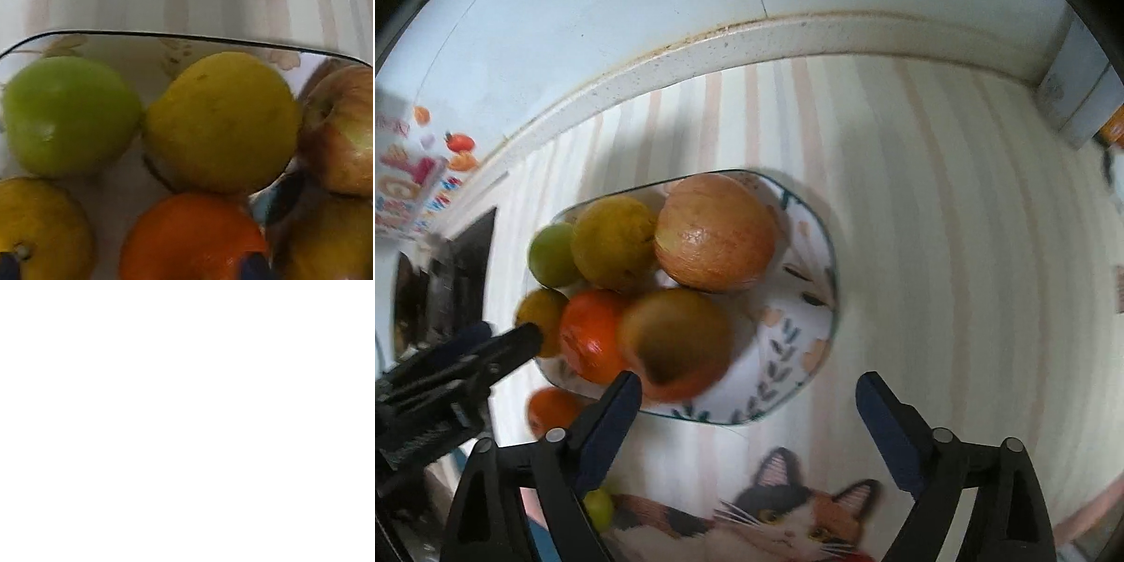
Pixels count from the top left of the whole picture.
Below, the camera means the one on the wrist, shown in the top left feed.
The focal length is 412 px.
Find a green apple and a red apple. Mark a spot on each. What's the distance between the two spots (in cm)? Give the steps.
Green apple: pixel (69, 116), depth: about 15.9 cm
Red apple: pixel (359, 131), depth: about 15.7 cm
Gap across the image: about 12.2 cm
Depth gap = 15.9 - 15.7 = 0.2 cm
Straight-line distance = sqrt(gap across the image^2 + depth gap^2) = sqrt(12.2^2 + 0.2^2) = 12.2 cm
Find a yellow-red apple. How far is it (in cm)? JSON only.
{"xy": [342, 257], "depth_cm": 14.4}
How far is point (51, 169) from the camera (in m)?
0.166
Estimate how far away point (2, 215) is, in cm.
14.9
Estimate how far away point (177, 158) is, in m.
0.165
